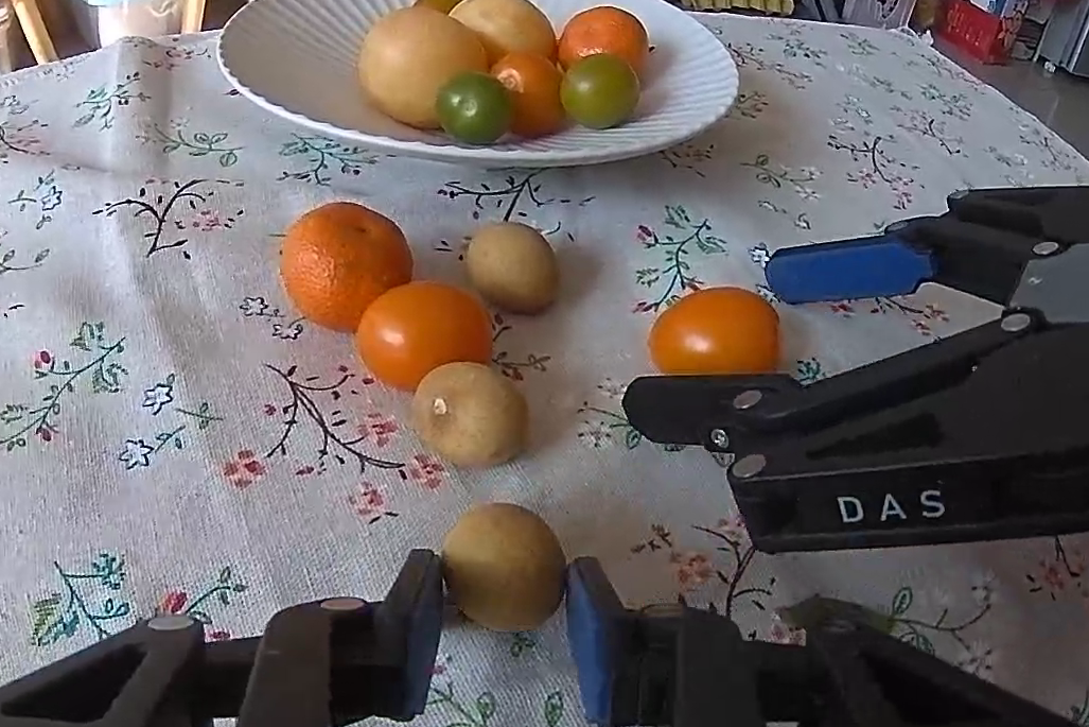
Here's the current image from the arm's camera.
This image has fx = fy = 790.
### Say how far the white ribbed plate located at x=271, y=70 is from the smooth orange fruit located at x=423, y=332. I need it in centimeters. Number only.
15.3

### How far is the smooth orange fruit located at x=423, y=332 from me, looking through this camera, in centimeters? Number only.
19.8

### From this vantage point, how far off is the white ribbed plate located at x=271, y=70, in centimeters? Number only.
27.9

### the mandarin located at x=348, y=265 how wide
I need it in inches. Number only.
1.4

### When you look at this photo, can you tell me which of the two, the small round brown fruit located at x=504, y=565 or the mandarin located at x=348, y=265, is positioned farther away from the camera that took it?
mandarin

